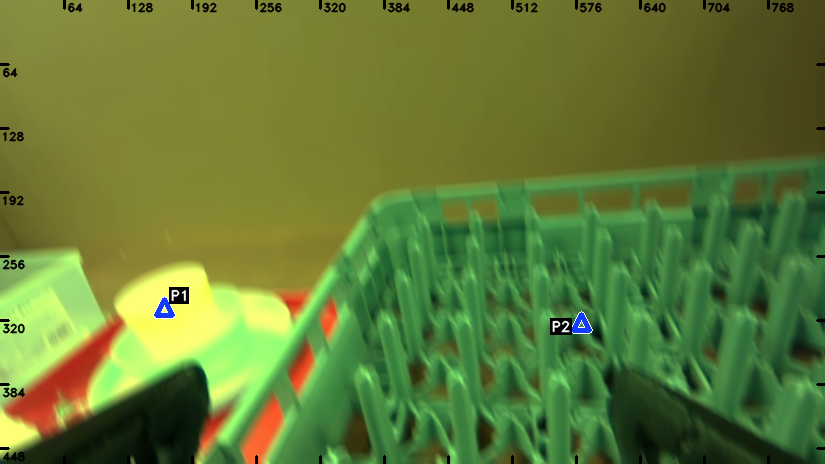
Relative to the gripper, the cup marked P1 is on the left.
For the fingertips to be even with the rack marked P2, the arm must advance 215 mm.
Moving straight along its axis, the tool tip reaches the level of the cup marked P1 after 213 mm.
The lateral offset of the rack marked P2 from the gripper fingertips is 144 mm right.
